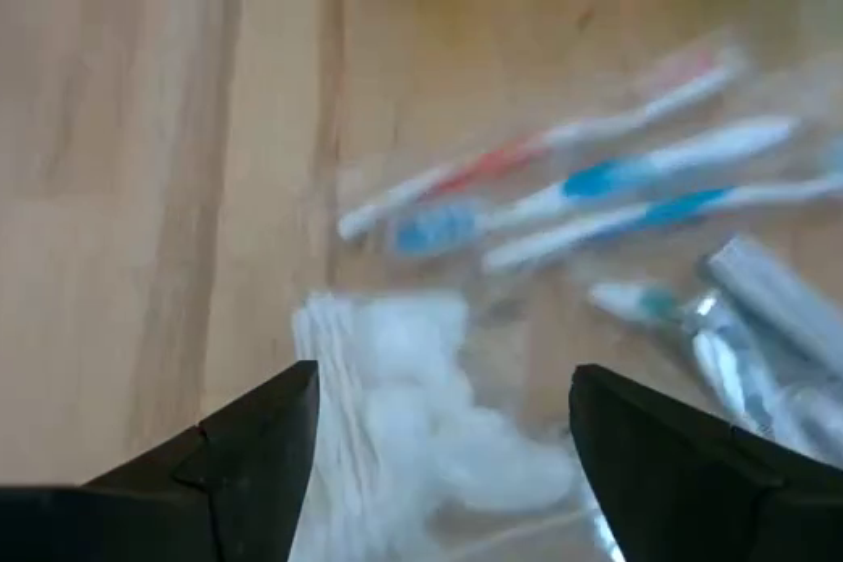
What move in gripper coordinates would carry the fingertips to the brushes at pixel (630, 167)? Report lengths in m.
You'd move 0.076 m right, 0.032 m up and 0.095 m forward.

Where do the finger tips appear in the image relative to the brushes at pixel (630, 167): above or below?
In the image, the finger tips are below the brushes at pixel (630, 167).

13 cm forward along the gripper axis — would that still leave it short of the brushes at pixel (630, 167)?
nope

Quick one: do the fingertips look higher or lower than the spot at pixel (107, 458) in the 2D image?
In the 2D image, the fingertips appear higher than the spot at pixel (107, 458).

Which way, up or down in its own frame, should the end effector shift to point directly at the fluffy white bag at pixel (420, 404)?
Go down.

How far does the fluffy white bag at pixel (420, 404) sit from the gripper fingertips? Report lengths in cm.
My estimate: 6.5 cm.

